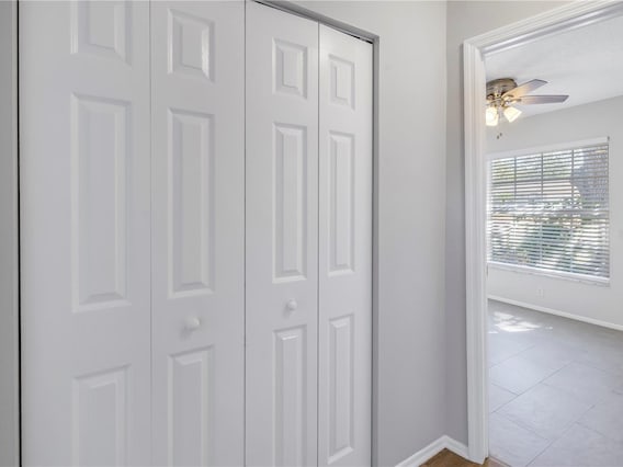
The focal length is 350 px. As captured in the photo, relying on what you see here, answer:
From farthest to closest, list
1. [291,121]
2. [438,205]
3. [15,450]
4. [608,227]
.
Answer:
1. [608,227]
2. [438,205]
3. [291,121]
4. [15,450]

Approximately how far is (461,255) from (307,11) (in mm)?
1379

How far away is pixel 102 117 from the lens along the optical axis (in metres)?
1.00

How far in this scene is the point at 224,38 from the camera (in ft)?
3.95

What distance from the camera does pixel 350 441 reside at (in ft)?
5.28

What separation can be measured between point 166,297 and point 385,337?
1027mm

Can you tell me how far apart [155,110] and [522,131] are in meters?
5.24

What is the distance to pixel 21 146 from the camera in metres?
0.90

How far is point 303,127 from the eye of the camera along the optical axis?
4.62ft

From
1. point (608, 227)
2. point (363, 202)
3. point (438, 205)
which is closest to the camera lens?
point (363, 202)

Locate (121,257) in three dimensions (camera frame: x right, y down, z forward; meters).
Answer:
(-0.57, 0.07, 1.04)

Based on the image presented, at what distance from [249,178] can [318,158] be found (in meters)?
0.33

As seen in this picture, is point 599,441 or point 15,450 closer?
point 15,450

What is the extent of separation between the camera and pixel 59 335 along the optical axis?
3.12ft

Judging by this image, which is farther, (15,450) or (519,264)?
(519,264)

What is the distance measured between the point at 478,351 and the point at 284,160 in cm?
139

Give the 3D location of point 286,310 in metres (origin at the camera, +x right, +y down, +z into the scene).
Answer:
(-0.10, 0.31, 1.40)

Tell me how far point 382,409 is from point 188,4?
1811mm

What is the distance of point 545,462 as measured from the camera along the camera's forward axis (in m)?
1.91

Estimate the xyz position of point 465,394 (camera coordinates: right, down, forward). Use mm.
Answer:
(818, 854, 1885)

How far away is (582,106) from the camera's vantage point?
4.29 metres

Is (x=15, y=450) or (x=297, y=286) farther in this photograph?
(x=297, y=286)

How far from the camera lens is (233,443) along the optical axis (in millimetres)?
1278
